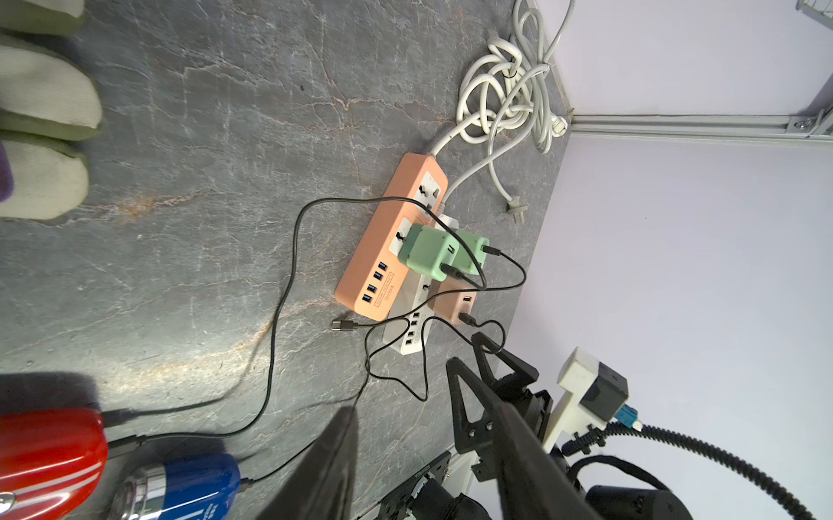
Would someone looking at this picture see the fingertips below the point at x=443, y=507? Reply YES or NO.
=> NO
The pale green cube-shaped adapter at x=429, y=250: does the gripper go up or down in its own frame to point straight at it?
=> down
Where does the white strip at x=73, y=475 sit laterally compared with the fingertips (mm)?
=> 173 millimetres left
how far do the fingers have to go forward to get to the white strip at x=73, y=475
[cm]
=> 2.2 centimetres
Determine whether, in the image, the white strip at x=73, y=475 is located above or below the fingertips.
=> below
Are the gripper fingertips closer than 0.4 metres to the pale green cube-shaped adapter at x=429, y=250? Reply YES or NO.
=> YES
